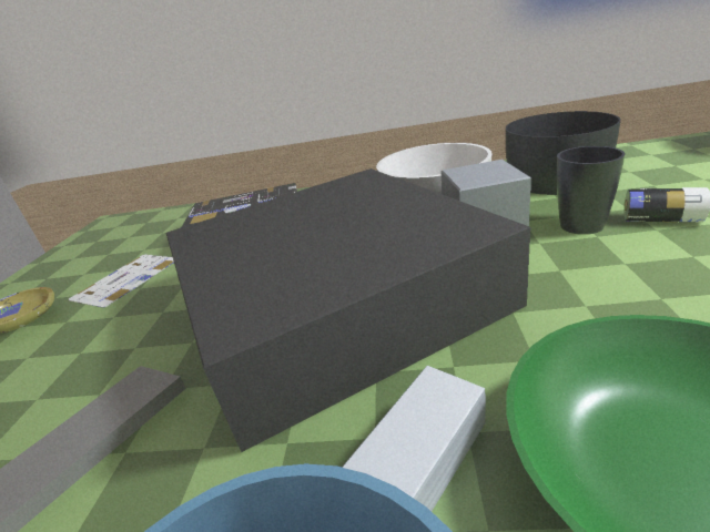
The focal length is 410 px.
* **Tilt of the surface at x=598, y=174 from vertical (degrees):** 2 deg
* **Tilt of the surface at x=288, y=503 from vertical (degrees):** 0 deg
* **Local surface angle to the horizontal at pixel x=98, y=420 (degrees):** 11 deg
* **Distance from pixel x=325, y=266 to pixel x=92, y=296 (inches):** 10 inches
